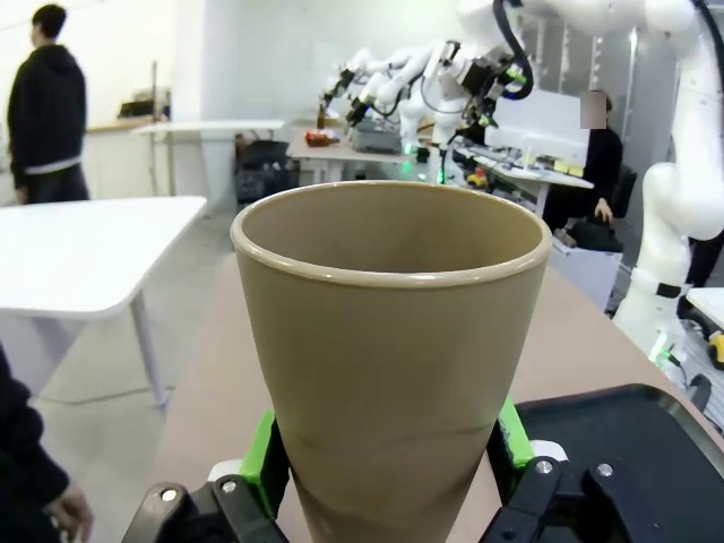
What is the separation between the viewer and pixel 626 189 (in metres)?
2.24

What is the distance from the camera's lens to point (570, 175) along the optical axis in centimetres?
201.8

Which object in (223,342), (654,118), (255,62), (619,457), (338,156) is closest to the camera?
(619,457)

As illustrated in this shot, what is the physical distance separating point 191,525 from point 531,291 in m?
0.10

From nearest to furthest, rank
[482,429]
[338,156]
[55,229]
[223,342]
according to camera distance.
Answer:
[482,429], [223,342], [55,229], [338,156]

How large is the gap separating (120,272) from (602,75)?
4.19m

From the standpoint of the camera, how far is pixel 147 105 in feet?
13.18

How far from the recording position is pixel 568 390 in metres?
0.41

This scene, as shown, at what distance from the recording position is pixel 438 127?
191.1 centimetres

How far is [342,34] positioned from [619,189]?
3709mm

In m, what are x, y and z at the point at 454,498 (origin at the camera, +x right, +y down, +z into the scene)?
(0.027, 0.064, 0.107)

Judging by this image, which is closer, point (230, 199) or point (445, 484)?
point (445, 484)

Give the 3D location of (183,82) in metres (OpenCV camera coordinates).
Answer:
(-1.517, -1.689, 3.045)

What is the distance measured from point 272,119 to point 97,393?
416.9 cm

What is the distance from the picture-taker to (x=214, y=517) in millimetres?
85

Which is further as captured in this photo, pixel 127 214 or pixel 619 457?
pixel 127 214

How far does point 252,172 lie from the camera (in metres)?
2.79

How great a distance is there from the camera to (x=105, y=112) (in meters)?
4.01

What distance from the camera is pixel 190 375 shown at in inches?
15.63

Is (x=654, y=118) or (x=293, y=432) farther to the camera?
(x=654, y=118)

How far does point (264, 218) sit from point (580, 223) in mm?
2415

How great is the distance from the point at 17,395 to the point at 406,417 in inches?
18.63

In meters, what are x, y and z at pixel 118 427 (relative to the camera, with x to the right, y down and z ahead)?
(-0.900, 0.550, 1.282)
